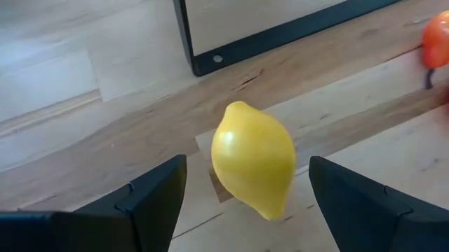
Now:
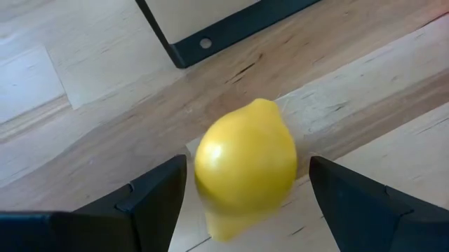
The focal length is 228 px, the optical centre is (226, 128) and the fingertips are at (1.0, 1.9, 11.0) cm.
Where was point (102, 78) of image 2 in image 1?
[131, 79]
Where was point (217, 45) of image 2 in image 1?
[227, 60]
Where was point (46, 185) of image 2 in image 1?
[72, 161]
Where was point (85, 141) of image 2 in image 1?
[109, 128]
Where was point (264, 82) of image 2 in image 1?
[263, 91]
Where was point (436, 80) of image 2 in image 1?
[400, 102]
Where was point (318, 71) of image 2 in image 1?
[306, 87]
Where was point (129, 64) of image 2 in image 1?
[155, 70]
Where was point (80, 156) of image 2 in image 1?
[103, 140]
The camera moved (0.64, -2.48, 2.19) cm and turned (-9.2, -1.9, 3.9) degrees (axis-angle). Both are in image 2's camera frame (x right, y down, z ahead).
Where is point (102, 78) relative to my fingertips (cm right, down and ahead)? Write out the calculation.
Match in image 1: (131, 79)
Lens distortion: small
With the camera's turn undone = (131, 79) rotated by (9.2, 1.9, -3.9) degrees = (131, 47)
Parallax in y = 47 - 78 = -31 px
Pixels from centre = 47 - 128 = -81 px
Depth = (focal length × move down - pixels from centre × move ahead) / parallax = (228 × (-2.48) - (-81) × 2.19) / (-31) = (-565.44 - (-177.39)) / (-31) = -388.05 / (-31) = 12.5 cm
Right of the camera = (x - centre x) × depth / focal length = (102 - 226) × 12.5 / 228 = -6.8 cm
Down from the camera = (y - centre y) × depth / focal length = (78 - 128) × 12.5 / 228 = -2.7 cm
Offset = (right, down, depth) - fingertips = (-6.8, -2.7, 12.5) - (1.0, 1.9, 11.0) = (-7.8, -4.6, 1.5) cm
Between the fingers? no
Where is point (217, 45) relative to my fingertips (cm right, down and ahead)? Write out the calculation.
Match in image 1: (227, 60)
Lens distortion: small
With the camera's turn undone = (227, 60) rotated by (9.2, 1.9, -3.9) degrees = (229, 18)
Parallax in y = 18 - 45 = -27 px
Pixels from centre = 18 - 128 = -110 px
Depth = (focal length × move down - pixels from centre × move ahead) / parallax = (228 × (-2.48) - (-110) × 2.19) / (-27) = (-565.44 - (-240.9)) / (-27) = -324.54 / (-27) = 12.0 cm
Right of the camera = (x - centre x) × depth / focal length = (217 - 226) × 12.0 / 228 = -0.5 cm
Down from the camera = (y - centre y) × depth / focal length = (45 - 128) × 12.0 / 228 = -4.4 cm
Offset = (right, down, depth) - fingertips = (-0.5, -4.4, 12.0) - (1.0, 1.9, 11.0) = (-1.5, -6.3, 1.0) cm
Between the fingers? no
